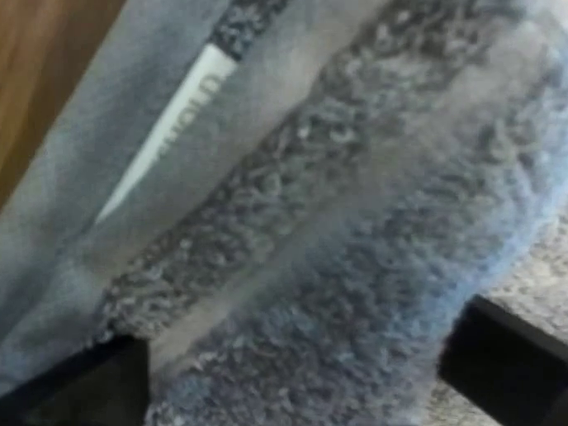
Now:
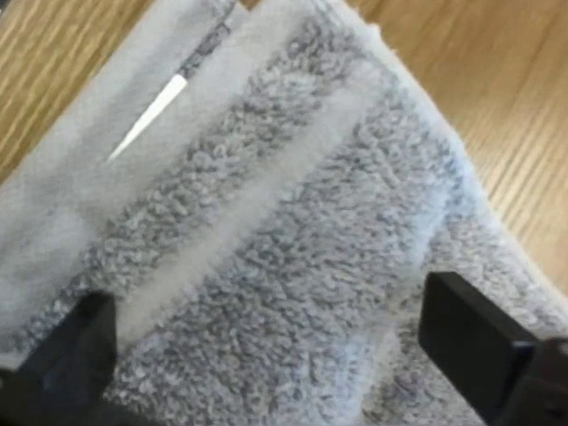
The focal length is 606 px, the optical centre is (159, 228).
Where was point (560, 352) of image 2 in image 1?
on the gripper
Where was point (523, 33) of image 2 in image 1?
out of view
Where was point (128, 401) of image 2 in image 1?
on the gripper
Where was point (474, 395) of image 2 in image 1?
on the gripper
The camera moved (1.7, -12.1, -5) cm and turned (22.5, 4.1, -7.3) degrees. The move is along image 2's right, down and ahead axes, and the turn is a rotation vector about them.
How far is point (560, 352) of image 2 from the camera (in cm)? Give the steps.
In image 1: it moves with the camera, so can't triangulate
Estimated depth ≈ 11.6 cm
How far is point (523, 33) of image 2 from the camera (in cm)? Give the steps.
In image 1: out of view, so can't triangulate
Estimated depth ≈ 18.2 cm
